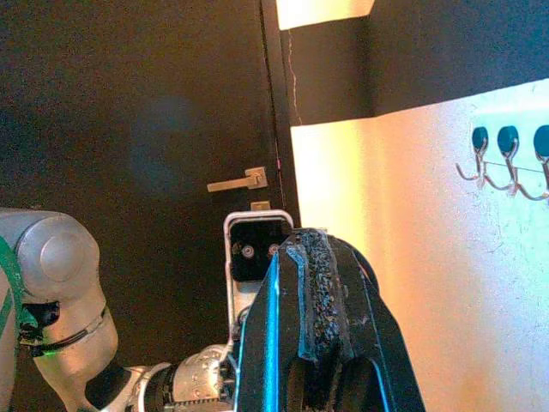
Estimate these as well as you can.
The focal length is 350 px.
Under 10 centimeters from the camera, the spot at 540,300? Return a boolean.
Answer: false
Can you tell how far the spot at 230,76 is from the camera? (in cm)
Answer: around 88.1 centimeters
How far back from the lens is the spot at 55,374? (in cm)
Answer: around 28.4 centimeters
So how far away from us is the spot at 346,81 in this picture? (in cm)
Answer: around 84.9 centimeters
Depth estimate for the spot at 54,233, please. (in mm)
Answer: around 265 millimeters
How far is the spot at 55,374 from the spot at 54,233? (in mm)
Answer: around 120 millimeters
